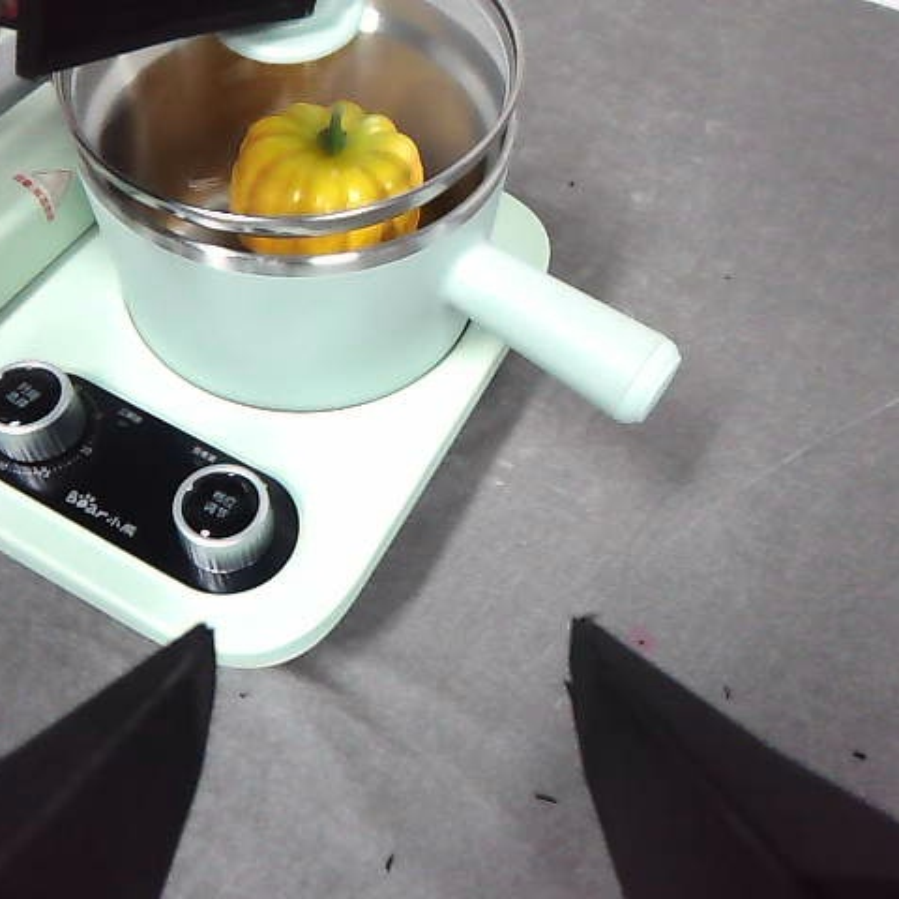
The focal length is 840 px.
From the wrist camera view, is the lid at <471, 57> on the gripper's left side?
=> no
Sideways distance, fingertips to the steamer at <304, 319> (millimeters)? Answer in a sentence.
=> To line the gripper up with the steamer at <304, 319>, it needs to move 30 mm to the left.
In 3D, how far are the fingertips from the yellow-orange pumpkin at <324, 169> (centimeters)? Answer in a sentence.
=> From the fingertips, the distance to the yellow-orange pumpkin at <324, 169> comes to 25.3 cm.
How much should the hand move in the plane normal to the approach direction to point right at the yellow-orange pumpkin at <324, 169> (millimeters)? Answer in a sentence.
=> Aligning the claw with the yellow-orange pumpkin at <324, 169> in gripper coordinates takes 26 mm to the left and 53 mm up.
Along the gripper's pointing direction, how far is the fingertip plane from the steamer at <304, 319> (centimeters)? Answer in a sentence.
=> Ignoring sideways offset, the steamer at <304, 319> is ahead of the fingertips along the approach axis by 17.6 cm.
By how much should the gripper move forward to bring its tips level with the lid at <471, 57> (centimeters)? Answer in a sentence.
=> The lid at <471, 57> lies ahead of the gripper tips, along the gripper axis, by 24.1 cm.
